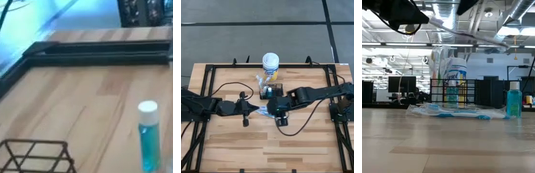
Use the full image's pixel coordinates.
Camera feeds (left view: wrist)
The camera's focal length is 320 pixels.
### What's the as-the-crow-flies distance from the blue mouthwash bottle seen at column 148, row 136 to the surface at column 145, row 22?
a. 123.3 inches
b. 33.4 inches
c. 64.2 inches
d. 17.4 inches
c

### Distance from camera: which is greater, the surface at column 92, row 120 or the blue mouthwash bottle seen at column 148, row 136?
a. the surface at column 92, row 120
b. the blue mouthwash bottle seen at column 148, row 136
a

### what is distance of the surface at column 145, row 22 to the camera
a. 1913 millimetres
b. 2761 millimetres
a

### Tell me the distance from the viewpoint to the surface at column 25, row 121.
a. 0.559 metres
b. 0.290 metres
a

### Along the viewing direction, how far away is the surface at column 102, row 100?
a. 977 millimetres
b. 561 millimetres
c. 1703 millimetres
b

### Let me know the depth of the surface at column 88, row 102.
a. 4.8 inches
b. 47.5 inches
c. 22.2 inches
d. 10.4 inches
c

